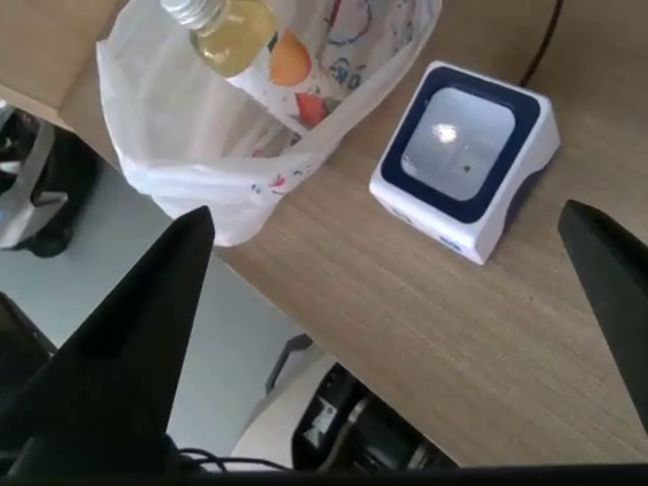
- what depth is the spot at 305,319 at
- 15.8in.
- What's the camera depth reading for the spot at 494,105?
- 11.7in.
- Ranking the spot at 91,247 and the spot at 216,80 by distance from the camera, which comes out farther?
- The spot at 91,247.
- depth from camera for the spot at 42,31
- 25.2in.
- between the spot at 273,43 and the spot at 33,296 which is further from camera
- The spot at 33,296.
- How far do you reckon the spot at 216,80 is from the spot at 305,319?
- 10.1in.
